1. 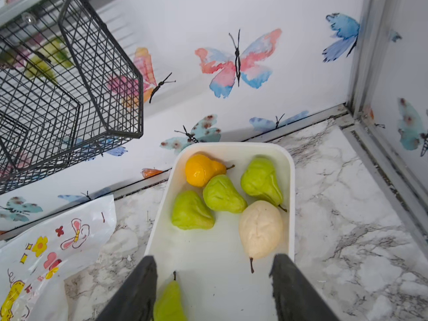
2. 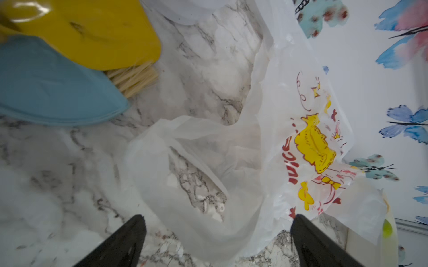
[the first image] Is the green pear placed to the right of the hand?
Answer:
nope
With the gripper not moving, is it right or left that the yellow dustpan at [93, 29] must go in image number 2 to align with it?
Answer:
right
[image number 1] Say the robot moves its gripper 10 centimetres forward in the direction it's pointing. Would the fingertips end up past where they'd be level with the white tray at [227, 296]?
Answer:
nope
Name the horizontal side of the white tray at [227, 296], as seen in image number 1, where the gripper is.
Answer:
left
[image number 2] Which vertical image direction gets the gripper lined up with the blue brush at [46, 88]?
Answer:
up
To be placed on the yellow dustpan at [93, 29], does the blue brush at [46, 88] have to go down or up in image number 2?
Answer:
up
